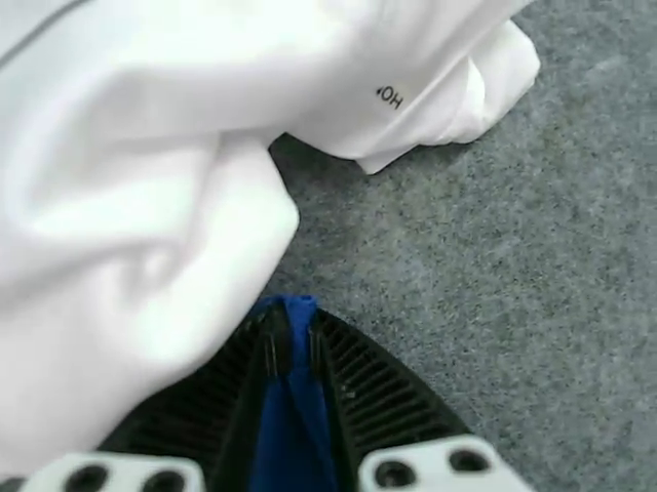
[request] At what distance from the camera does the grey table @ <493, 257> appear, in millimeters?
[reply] Looks like 146 mm.
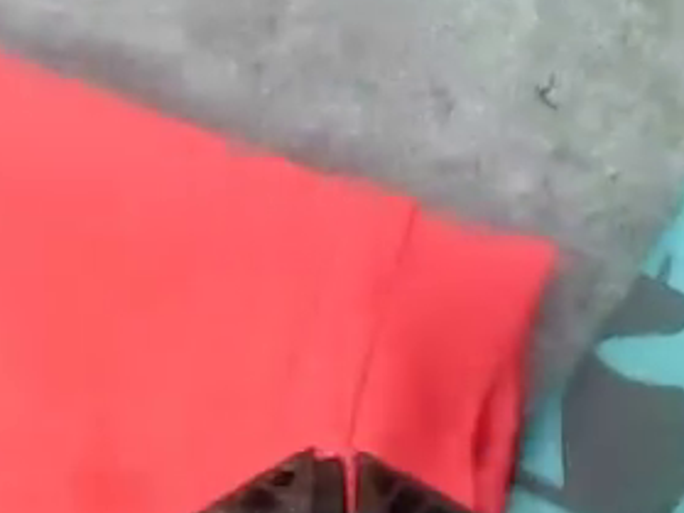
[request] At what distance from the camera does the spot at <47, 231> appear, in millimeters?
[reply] Looks like 149 mm.
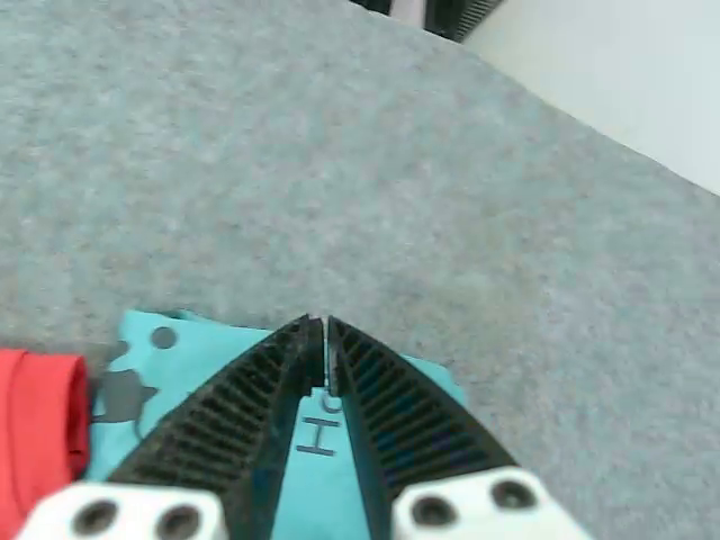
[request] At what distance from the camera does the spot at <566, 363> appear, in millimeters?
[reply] Looks like 326 mm.
